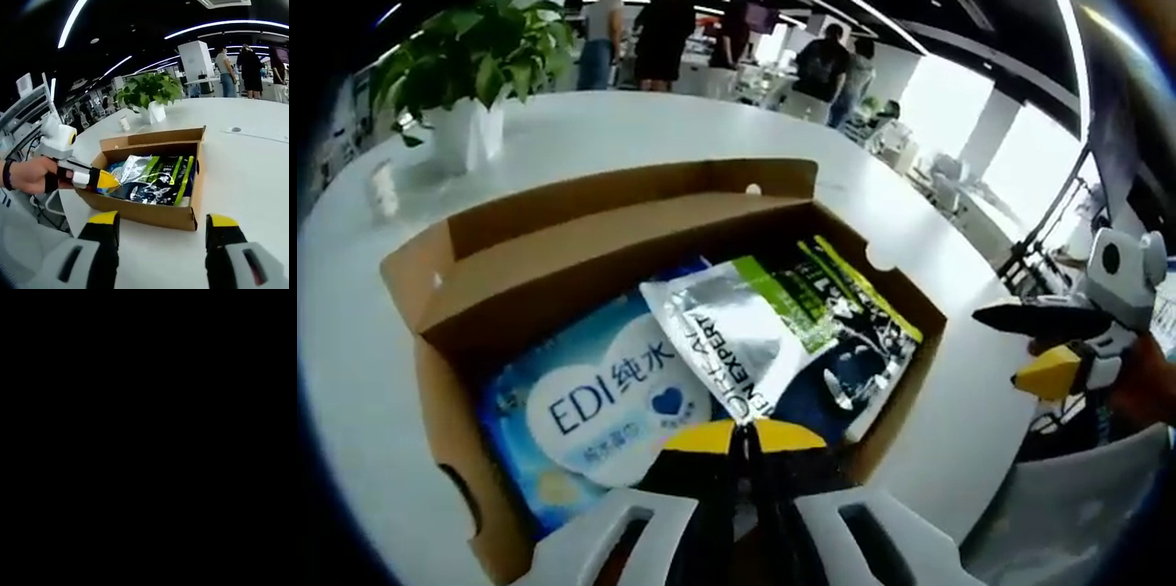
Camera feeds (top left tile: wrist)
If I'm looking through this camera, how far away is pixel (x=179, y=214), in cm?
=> About 15 centimetres from the camera.
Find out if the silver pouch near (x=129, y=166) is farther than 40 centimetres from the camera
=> No
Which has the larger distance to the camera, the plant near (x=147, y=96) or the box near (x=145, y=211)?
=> The plant is the farther one.
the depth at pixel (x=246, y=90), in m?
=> It's about 1.77 metres away.
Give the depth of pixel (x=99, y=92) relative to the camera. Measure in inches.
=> It's 224 inches away.
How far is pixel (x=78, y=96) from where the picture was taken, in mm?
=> Its depth is about 5273 millimetres.
